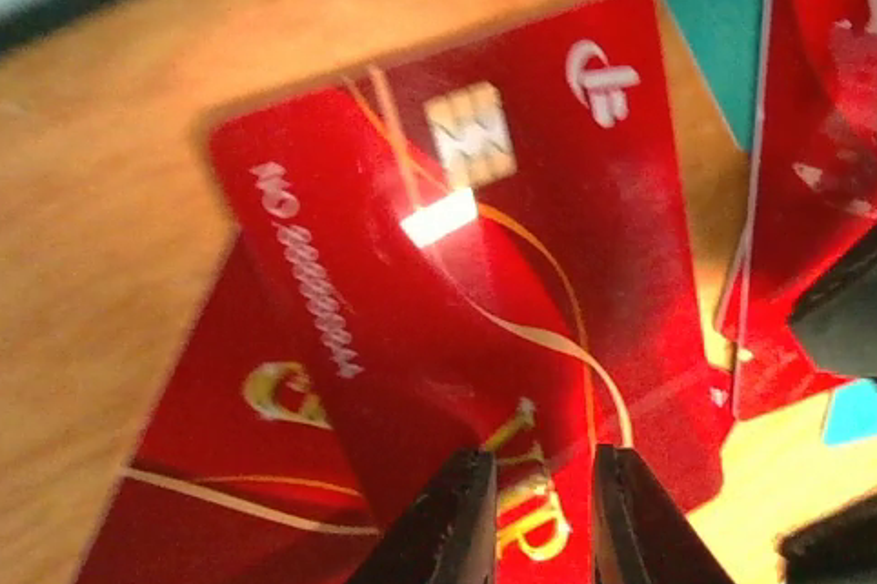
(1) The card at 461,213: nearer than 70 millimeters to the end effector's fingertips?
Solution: Yep.
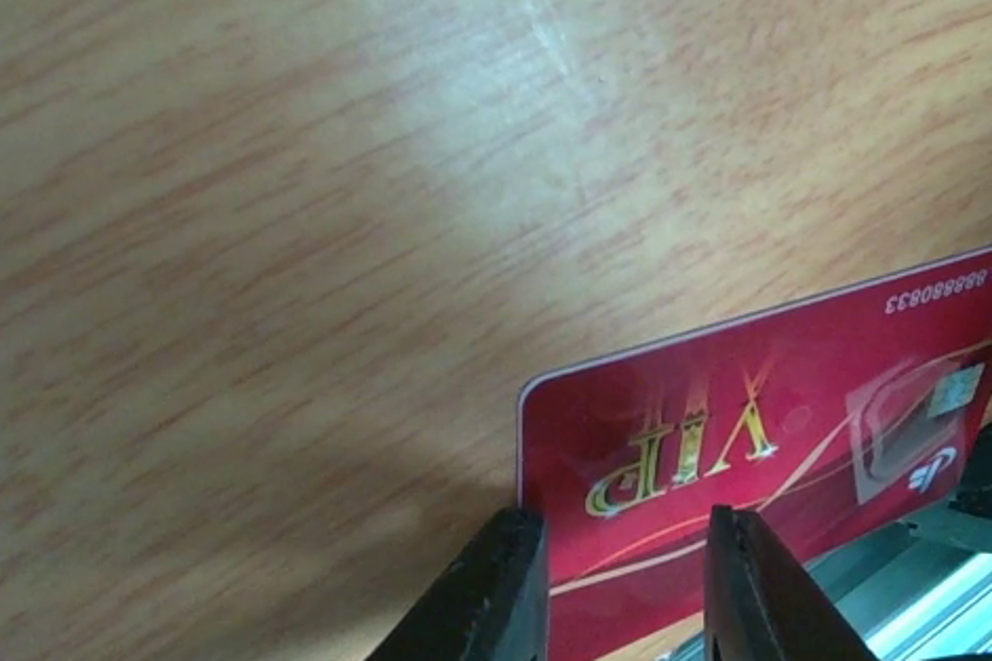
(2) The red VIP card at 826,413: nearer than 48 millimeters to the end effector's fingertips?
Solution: Yep.
